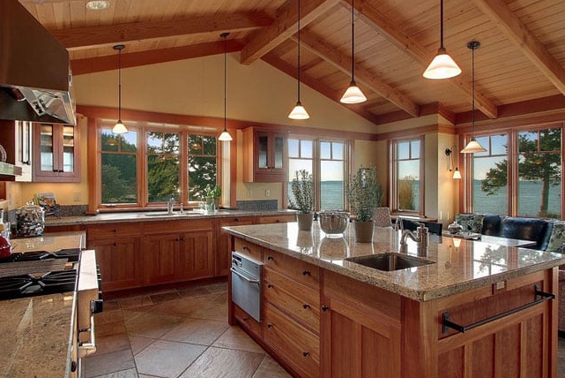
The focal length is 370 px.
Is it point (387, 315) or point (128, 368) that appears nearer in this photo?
point (387, 315)

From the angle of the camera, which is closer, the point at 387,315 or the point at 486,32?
the point at 387,315

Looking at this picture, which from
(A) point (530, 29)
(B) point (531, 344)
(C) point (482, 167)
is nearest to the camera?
(B) point (531, 344)

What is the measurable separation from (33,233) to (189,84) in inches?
122

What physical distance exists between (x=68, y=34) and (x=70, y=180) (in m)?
1.71

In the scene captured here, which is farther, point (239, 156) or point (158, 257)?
point (239, 156)

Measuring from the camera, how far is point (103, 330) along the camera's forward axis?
352 centimetres

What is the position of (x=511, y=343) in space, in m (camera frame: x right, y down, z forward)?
(1.23, 0.82, 1.97)

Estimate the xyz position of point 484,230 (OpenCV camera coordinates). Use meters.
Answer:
(3.05, 0.63, 5.54)

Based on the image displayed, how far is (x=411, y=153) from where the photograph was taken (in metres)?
6.84

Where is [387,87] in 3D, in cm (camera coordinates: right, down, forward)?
(176, -169, 611)

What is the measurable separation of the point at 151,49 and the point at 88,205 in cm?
226

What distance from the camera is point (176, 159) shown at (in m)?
5.63

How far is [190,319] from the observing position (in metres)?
3.80

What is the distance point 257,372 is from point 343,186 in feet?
15.9

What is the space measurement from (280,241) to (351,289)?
86cm

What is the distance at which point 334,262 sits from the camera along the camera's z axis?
2027 millimetres

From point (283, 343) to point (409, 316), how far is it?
1.31m

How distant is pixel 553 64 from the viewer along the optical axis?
4382 mm

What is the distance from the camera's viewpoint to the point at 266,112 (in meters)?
6.22

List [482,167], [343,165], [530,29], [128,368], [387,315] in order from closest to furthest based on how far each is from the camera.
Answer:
[387,315] → [128,368] → [530,29] → [482,167] → [343,165]

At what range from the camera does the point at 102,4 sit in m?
3.45

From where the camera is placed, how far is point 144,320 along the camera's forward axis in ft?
12.4
